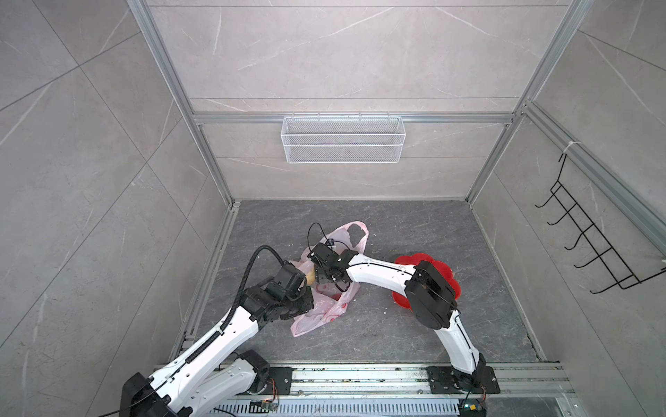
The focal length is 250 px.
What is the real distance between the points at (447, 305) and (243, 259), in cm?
78.2
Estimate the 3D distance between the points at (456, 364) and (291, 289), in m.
0.461
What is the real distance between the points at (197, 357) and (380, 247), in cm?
76.2
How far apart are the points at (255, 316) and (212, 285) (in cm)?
54.8
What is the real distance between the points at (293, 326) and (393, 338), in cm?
33.8
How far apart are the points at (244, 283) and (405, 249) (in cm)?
69.5
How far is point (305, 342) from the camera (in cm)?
82.6
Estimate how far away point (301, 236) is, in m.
1.101
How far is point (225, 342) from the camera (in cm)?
46.7
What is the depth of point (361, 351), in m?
0.807
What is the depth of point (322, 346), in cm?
81.6
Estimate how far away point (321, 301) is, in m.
0.811
